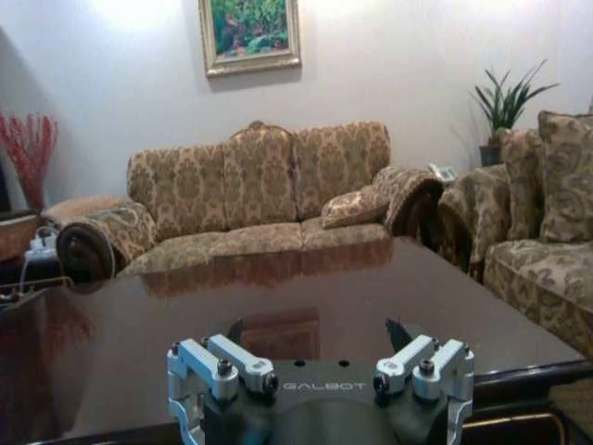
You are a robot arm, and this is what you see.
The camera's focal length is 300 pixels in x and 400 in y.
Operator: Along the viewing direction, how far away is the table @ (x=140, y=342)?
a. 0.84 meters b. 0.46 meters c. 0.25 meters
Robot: a
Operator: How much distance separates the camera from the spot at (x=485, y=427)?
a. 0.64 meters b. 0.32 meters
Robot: a
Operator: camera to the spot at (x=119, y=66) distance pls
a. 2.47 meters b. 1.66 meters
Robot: a
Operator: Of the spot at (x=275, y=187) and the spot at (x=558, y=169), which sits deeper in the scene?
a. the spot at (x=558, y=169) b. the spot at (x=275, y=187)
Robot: b
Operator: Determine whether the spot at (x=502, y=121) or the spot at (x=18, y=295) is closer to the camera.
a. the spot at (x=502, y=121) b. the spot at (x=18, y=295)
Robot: b
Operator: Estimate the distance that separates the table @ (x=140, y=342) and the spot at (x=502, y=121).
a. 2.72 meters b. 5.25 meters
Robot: a
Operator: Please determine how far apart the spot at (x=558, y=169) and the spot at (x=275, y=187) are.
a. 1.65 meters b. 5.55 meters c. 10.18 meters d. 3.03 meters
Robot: a
